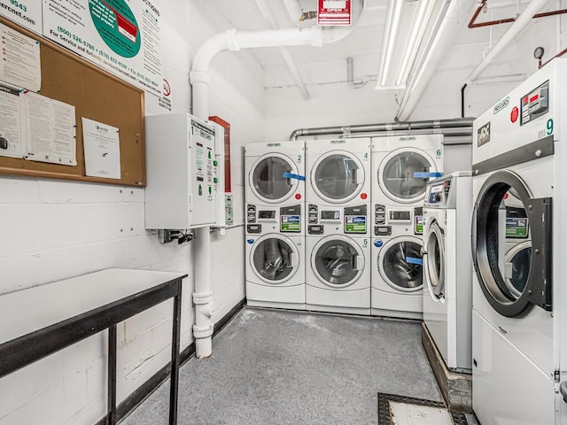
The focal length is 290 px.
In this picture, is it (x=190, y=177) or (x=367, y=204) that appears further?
(x=367, y=204)

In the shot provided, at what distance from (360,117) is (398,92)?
1.83ft

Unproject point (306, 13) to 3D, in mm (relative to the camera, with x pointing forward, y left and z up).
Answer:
(2193, -178, 1505)

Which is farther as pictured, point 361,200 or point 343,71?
point 343,71

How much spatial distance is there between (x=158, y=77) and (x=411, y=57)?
1.80 m

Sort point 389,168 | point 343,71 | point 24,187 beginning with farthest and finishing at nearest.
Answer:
point 343,71 → point 389,168 → point 24,187

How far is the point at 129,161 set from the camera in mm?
1649

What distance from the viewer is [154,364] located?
6.20ft

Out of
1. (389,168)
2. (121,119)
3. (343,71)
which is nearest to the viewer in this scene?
(121,119)

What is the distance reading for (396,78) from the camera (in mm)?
2580

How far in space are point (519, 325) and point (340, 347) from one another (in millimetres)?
1550

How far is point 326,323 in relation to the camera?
116 inches

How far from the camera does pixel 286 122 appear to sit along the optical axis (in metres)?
4.18

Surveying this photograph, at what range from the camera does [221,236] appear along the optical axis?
2830 mm

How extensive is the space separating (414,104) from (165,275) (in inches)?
124

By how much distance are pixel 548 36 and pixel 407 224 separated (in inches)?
84.7

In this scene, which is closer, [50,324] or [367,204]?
[50,324]

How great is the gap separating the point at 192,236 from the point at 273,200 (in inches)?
51.0

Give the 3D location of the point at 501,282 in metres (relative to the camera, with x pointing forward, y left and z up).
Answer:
(1.37, -1.03, -0.33)

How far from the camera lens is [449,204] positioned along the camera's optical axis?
183 cm

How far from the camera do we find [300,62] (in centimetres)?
400

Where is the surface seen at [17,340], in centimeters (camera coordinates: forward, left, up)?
(70, 64, -31)

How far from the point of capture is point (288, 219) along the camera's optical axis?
322 cm
